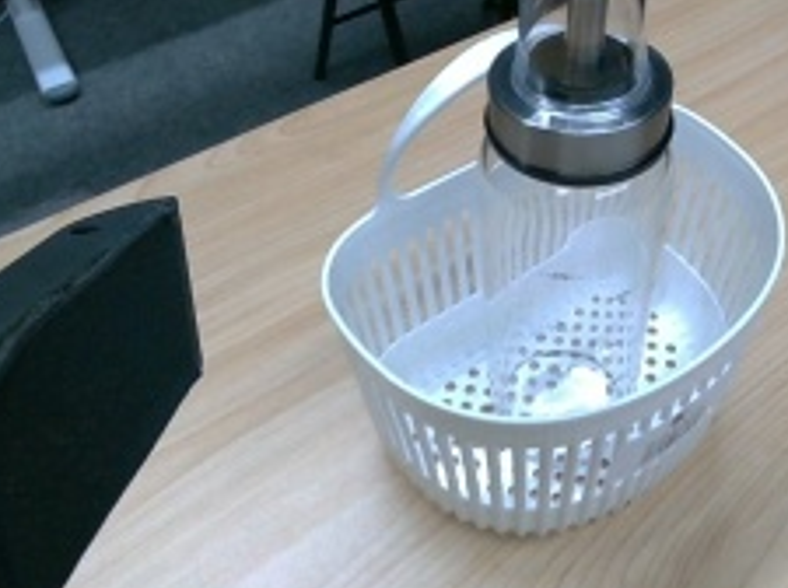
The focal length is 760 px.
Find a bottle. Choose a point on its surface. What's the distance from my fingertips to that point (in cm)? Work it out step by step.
Where the fingertips would meet: at (565, 234), depth ≈ 11.2 cm
Bottle: at (576, 159), depth ≈ 19.4 cm
Forward = object depth − fingertip depth = 19.4 − 11.2 = 8.2 cm
Right of the fingertips ≈ 1.0 cm
Down from the fingertips ≈ -1.8 cm
Distance = √(forward² + right² + down²) = √(8.2² + 1.0² + (-1.8)²) = 8.5 cm
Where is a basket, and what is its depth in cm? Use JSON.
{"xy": [527, 474], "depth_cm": 24.0}
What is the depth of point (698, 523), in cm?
28.8
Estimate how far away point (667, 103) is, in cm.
19.6
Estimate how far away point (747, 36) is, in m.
0.52
